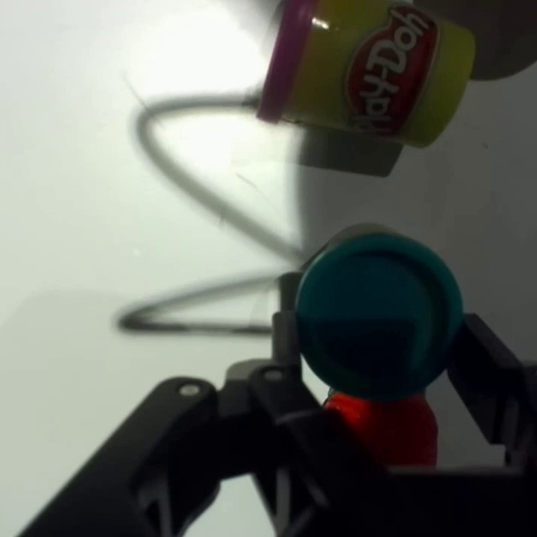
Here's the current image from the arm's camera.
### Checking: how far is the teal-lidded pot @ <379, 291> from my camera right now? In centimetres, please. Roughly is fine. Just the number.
16

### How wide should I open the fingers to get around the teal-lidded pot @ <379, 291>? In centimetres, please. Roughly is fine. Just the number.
5

